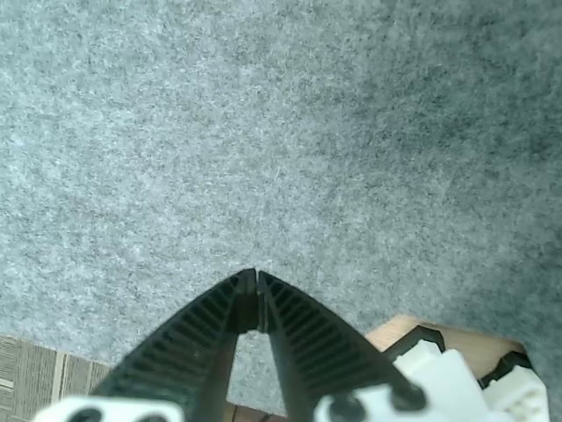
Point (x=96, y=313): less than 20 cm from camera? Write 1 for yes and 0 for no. 0
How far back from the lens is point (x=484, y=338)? Approximately 22.6 cm
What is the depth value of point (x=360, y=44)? Approximately 18.7 cm
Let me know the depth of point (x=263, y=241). Approximately 21.9 cm
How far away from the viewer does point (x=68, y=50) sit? Approximately 20.1 cm
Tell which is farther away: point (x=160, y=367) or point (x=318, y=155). Point (x=318, y=155)
